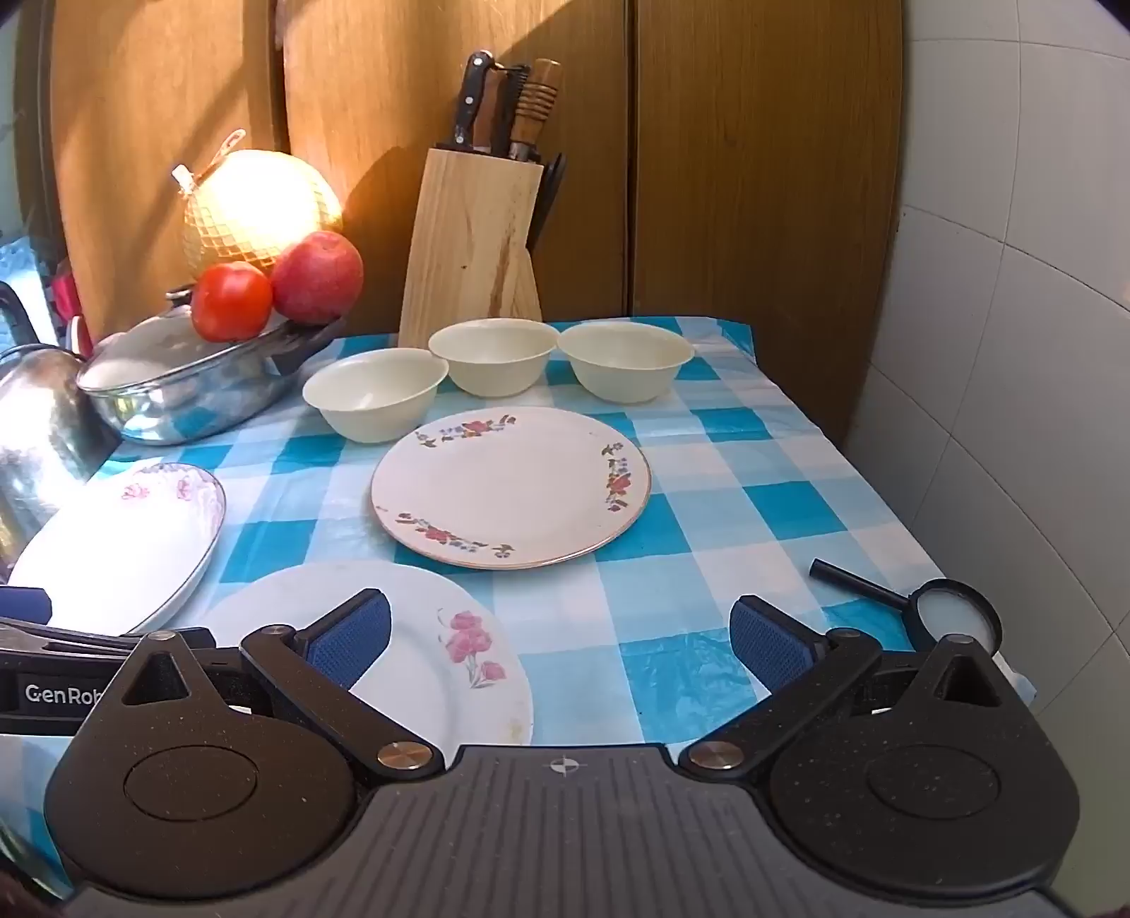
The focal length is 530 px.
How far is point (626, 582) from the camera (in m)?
0.271
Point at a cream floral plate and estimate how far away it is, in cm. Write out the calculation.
Pixel: (492, 489)
Endpoints: (371, 497), (650, 479)
Size in pixels = sqrt((650 - 371)^2 + (497 - 479)^2) = 280 px
Physical size: about 17.1 cm
Distance = focal length * physical size / size in pixels = 530 * 17.1 / 280 = 32.4 cm
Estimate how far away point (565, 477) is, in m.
0.343
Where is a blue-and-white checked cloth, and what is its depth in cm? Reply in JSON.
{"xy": [621, 639], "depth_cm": 24.1}
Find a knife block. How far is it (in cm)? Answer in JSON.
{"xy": [468, 259], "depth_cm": 47.1}
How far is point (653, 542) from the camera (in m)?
0.297
